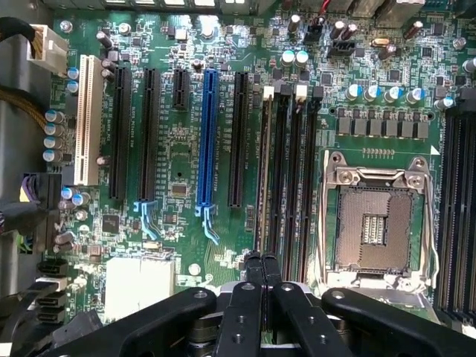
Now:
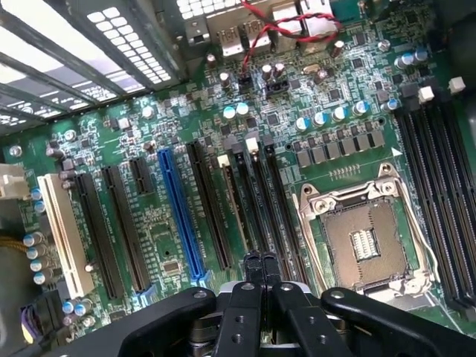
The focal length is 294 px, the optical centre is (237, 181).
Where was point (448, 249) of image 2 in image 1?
[452, 262]
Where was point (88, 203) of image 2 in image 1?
[121, 98]
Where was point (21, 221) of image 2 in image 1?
[49, 96]
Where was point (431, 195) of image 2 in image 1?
[454, 204]
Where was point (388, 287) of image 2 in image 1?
[382, 278]
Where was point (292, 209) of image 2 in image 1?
[316, 172]
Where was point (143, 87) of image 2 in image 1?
[213, 4]
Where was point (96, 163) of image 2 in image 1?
[140, 65]
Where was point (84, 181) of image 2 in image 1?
[124, 75]
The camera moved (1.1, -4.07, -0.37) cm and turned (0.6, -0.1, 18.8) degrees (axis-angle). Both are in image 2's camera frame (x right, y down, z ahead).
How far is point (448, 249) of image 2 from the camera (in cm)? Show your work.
Same point in image 1: (452, 262)
Lens distortion: small
Corrected for the turn = (452, 262) rotated by (-0.6, 0.1, -18.8) degrees = (468, 191)
Parallax in y = 191 - 249 = -58 px
Pixels from centre = 191 - 181 = 10 px
Depth = (focal length × move down - pixels from centre × move ahead) / parallax = (294 × (-4.07) - 10 × (-0.37)) / (-58) = (-1196.58 - (-3.7)) / (-58) = -1192.88 / (-58) = 20.6 cm
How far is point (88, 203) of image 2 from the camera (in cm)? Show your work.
Same point in image 1: (121, 98)
Lens distortion: small
Corrected for the turn = (121, 98) rotated by (-0.6, 0.1, -18.8) degrees = (102, 143)
Parallax in y = 143 - 203 = -60 px
Pixels from centre = 143 - 181 = -38 px
Depth = (focal length × move down - pixels from centre × move ahead) / parallax = (294 × (-4.07) - (-38) × (-0.37)) / (-60) = (-1196.58 - 14.06) / (-60) = -1210.64 / (-60) = 20.2 cm
